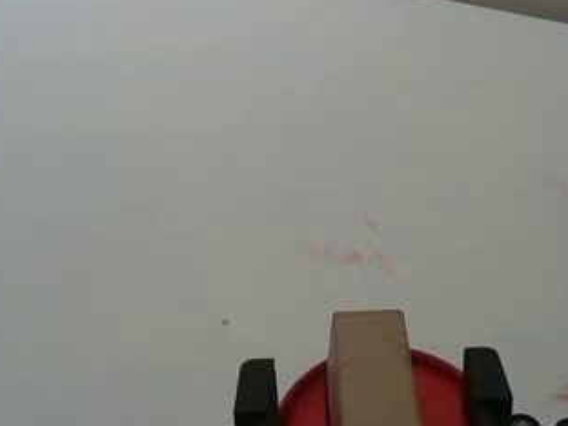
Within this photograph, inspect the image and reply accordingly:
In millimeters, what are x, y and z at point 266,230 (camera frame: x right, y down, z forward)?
(-6, 6, 270)

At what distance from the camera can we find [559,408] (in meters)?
0.22

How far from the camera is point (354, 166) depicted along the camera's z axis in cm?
29.1

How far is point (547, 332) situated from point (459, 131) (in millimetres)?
101

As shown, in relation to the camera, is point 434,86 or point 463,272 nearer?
point 463,272

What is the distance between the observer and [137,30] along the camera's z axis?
348 millimetres

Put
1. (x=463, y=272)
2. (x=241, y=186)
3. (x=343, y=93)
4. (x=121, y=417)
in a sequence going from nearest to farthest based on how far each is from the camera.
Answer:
(x=121, y=417) < (x=463, y=272) < (x=241, y=186) < (x=343, y=93)

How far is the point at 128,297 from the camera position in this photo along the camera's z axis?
0.821ft

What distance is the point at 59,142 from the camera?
11.69 inches

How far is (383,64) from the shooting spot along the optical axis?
33.5 cm

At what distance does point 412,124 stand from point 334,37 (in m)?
0.07

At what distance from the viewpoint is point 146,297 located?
0.25 m

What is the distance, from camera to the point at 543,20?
36.5cm

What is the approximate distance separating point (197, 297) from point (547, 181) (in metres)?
0.15

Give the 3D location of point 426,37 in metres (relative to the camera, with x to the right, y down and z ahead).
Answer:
(0.072, -0.088, 0.351)

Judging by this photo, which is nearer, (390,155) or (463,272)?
(463,272)

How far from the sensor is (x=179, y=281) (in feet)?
0.84

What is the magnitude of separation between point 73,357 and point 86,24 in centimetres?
17.9

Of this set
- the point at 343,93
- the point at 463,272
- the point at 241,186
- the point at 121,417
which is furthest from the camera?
the point at 343,93

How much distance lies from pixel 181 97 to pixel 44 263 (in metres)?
0.10

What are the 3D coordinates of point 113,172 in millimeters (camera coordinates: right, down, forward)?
(-66, -16, 287)

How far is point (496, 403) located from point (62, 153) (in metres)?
0.20

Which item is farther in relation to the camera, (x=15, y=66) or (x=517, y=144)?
(x=15, y=66)
